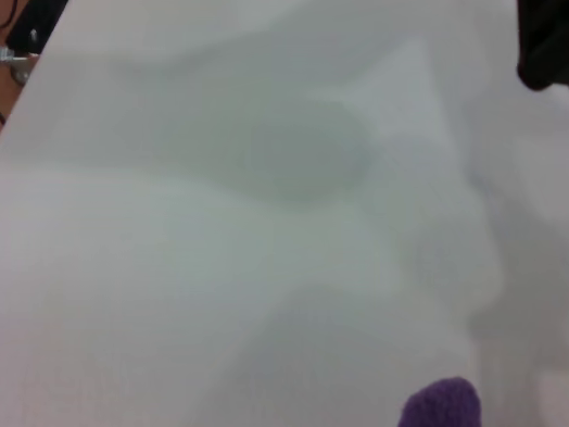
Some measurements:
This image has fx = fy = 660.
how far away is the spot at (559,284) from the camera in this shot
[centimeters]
29.3 cm

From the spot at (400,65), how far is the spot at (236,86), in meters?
0.092 m

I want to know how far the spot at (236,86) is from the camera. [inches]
13.6 in

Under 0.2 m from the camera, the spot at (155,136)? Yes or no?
No

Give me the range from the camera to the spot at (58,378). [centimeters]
25.1 cm

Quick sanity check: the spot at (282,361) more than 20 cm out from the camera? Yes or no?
Yes

